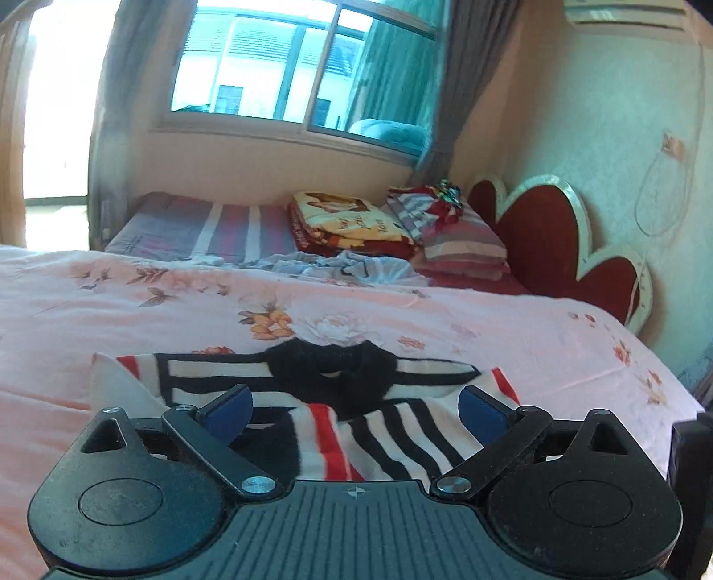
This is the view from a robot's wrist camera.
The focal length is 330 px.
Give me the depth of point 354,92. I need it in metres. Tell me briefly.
Somewhere near 2.74m.
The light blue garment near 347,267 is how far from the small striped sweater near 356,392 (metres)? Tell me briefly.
0.76m
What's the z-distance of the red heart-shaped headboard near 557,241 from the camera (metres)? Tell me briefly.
Depth: 1.41m.
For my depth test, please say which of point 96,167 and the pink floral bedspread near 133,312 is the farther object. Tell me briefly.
It's point 96,167.
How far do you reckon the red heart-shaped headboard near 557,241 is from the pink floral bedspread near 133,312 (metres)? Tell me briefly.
1.69m
